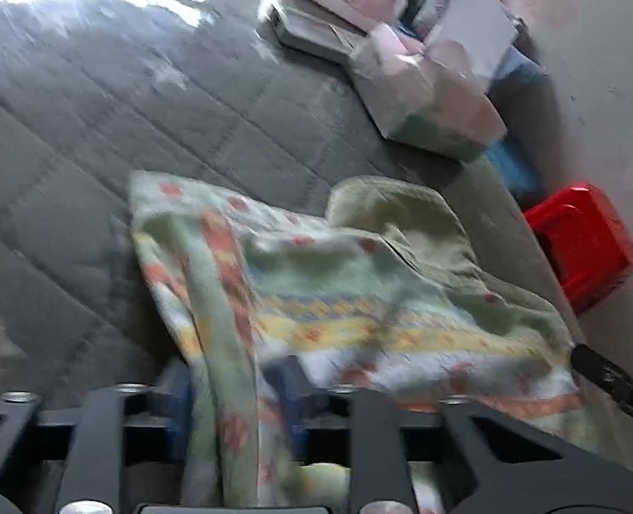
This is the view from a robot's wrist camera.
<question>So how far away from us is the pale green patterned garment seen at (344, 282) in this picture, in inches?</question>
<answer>8.7 in</answer>
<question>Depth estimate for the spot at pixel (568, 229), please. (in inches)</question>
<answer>51.4 in</answer>
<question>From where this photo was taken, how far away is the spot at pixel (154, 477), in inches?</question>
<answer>5.8 in</answer>
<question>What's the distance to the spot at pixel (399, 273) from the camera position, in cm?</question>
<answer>25.3 cm</answer>
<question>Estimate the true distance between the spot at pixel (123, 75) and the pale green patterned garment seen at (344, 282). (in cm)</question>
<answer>16.1 cm</answer>
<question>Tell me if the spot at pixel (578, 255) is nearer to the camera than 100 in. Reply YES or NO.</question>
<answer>YES</answer>
